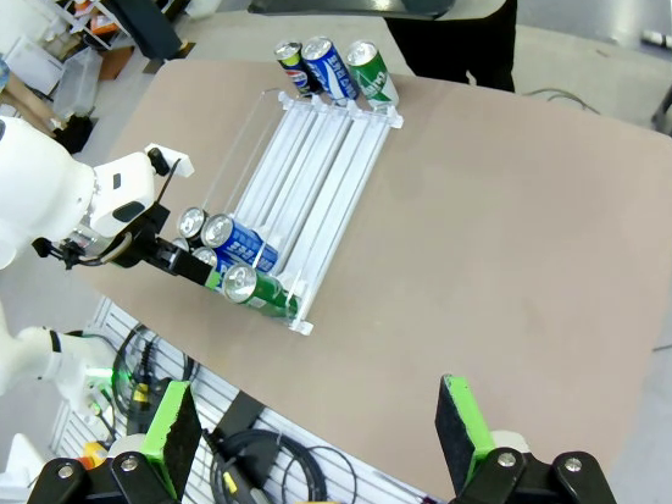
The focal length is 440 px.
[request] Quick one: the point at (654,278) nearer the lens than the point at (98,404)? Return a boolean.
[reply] True
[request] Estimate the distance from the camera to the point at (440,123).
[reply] 67.6 cm
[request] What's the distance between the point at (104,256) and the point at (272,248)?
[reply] 32.1 cm
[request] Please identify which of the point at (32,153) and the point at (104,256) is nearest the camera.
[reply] The point at (32,153)
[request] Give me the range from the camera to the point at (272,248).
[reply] 71.3 cm
